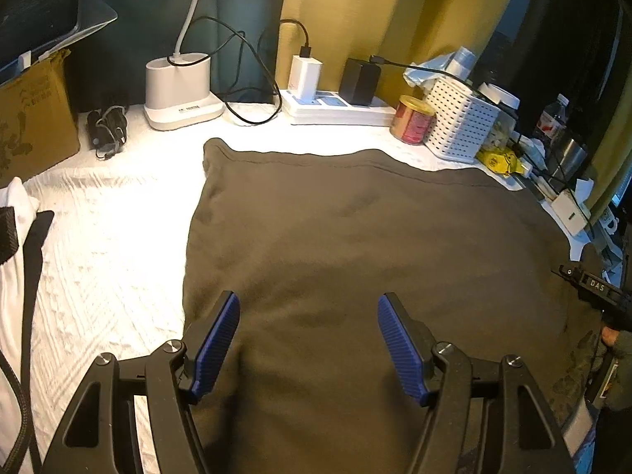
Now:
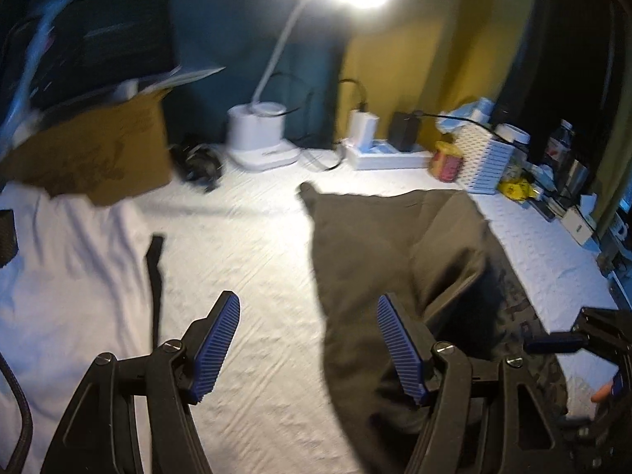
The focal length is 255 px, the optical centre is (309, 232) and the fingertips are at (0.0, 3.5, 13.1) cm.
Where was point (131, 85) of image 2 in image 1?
[28, 54]
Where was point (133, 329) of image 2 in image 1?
[7, 318]
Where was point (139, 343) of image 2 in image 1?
[10, 334]
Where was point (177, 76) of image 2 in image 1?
[72, 34]
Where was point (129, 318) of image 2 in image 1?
[5, 307]
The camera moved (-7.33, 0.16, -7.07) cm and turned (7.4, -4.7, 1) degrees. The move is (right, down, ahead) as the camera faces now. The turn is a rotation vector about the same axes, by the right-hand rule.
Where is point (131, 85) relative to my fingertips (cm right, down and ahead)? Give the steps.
Match in image 1: (28, 54)
Lens distortion: too large to triangulate
Estimated depth: about 17.7 cm
Right of the camera: about -17.7 cm
Down from the camera: about -14.7 cm
From the fingertips = (right, down, depth) - fingertips = (-17.7, -14.7, 17.7) - (0.0, 3.5, 13.1) = (-17.7, -18.2, 4.6) cm
Is that point where the fingertips would close? no
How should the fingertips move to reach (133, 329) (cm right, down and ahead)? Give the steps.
Match in image 1: (7, 318)
Lens distortion: too large to triangulate
Estimated depth: about 14.6 cm
Right of the camera: about -13.0 cm
Down from the camera: about 7.2 cm
From the fingertips = (right, down, depth) - fingertips = (-13.0, 7.2, 14.6) - (0.0, 3.5, 13.1) = (-13.0, 3.7, 1.5) cm
Is that point where the fingertips would close? no
